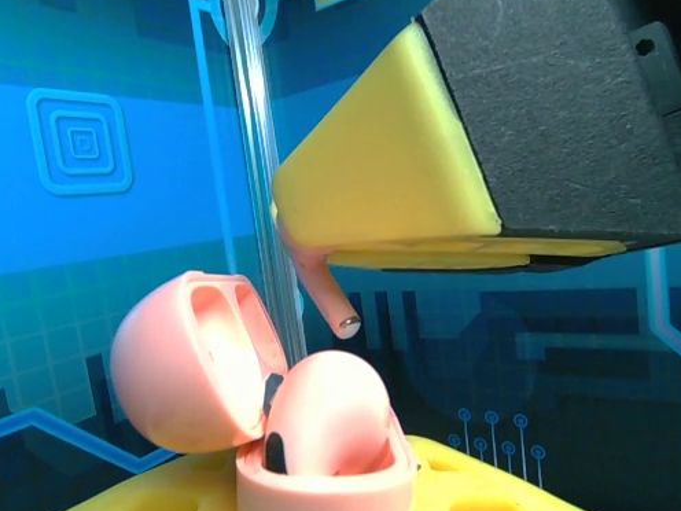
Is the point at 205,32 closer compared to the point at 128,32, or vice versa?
the point at 128,32

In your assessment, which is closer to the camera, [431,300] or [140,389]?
[140,389]

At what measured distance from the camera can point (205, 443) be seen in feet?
0.206

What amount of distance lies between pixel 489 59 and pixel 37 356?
1.915 feet

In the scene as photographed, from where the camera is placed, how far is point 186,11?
0.740m

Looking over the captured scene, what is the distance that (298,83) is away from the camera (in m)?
0.782

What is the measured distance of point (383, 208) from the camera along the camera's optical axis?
0.289 ft

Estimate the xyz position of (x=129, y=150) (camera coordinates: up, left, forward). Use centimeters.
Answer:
(12.9, 26.0, 65.1)

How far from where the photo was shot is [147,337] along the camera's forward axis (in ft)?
0.199

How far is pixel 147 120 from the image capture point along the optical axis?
67.5cm

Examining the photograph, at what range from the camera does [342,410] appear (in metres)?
0.062

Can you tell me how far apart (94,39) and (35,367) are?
0.382 meters

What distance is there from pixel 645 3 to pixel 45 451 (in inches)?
24.43

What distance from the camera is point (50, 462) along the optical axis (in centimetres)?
53.9

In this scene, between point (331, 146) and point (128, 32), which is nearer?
point (331, 146)

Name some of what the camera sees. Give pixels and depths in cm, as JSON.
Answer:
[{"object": "rounded pink bud", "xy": [339, 414], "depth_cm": 6.2}]

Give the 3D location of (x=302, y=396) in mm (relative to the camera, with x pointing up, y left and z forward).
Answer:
(-17, 5, 64)

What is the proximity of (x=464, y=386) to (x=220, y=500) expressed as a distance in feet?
2.219
